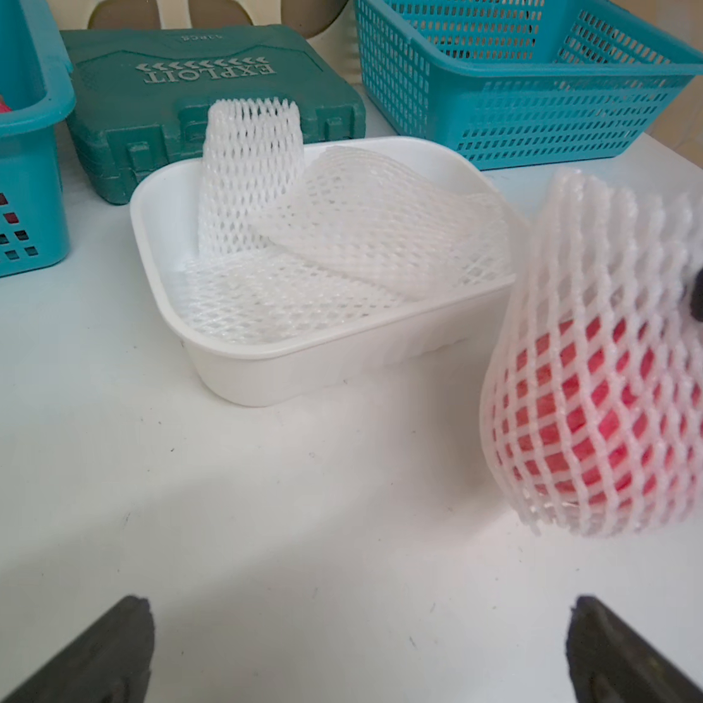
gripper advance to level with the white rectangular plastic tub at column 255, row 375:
14.1 cm
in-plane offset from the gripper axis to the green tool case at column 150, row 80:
17.6 cm to the left, then 13.5 cm up
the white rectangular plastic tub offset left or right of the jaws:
5.7 cm to the left
